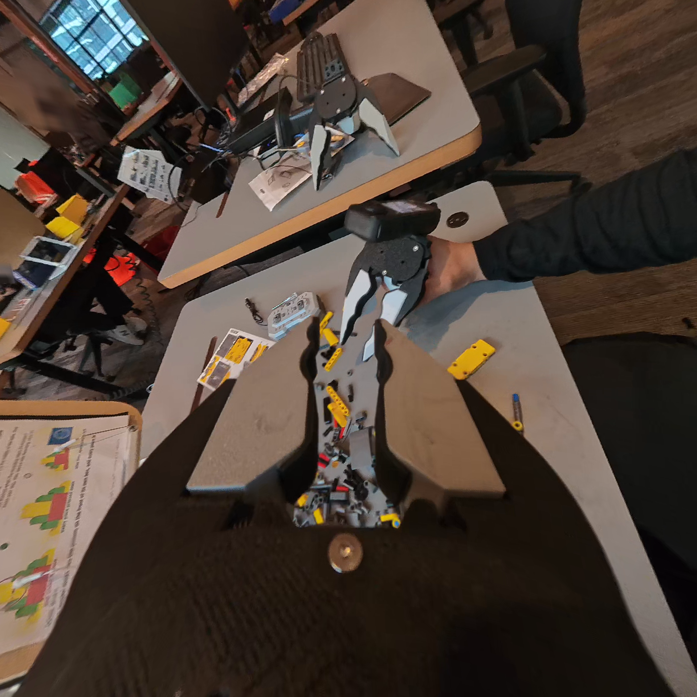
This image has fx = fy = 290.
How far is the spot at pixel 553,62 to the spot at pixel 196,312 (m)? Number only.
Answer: 1.130
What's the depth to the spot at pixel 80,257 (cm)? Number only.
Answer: 149.7
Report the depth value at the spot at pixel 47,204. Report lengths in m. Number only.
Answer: 3.528
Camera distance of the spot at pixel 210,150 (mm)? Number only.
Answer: 908
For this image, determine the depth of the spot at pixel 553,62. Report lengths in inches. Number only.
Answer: 30.2
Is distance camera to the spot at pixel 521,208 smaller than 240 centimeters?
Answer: yes
